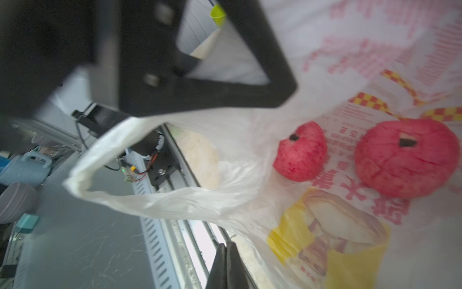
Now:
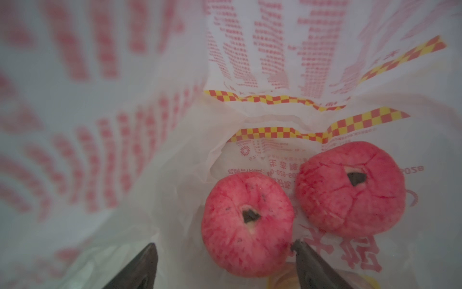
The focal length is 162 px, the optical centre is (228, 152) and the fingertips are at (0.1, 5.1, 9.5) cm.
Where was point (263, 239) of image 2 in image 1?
[296, 147]
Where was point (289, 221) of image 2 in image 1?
[314, 141]
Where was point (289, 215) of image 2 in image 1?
[316, 139]
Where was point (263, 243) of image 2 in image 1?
[295, 148]
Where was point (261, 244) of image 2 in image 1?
[294, 148]
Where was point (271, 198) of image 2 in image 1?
[308, 128]
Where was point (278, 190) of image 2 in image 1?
[314, 127]
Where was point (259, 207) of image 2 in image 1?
[299, 132]
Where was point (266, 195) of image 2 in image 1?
[306, 127]
